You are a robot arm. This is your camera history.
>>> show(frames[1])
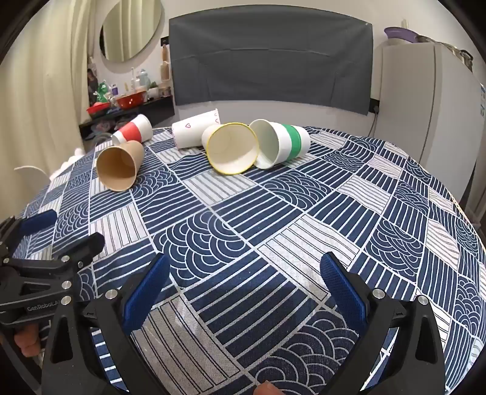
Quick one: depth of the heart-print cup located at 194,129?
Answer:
About 31.1 centimeters
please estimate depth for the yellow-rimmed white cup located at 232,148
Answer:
About 26.3 centimeters
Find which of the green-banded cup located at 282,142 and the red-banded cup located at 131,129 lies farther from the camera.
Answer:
The red-banded cup
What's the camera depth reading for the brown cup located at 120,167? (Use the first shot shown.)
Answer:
About 27.1 centimeters
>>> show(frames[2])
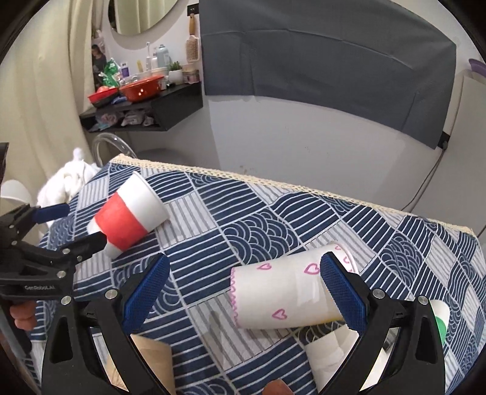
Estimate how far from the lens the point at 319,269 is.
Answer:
About 11.7 centimeters
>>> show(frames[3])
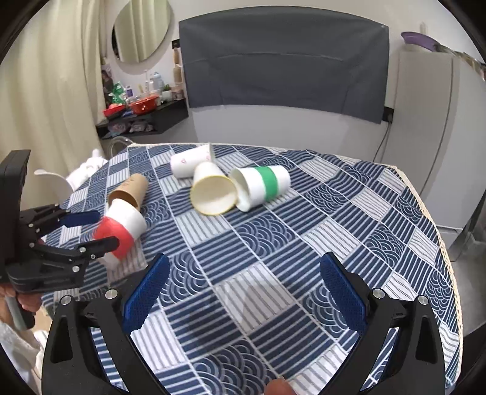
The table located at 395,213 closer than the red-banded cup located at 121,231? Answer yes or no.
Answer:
No
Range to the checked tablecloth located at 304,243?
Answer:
About 26.3 centimeters
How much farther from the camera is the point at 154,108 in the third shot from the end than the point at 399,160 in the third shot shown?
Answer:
16.8 centimeters
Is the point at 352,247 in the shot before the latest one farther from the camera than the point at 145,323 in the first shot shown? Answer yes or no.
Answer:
Yes
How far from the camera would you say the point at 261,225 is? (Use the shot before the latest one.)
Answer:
About 22.7 centimeters
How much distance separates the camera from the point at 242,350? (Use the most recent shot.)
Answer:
About 15.6 centimeters
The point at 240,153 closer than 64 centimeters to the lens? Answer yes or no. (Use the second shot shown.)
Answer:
No
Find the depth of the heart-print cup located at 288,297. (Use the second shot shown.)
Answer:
About 11.1 centimeters
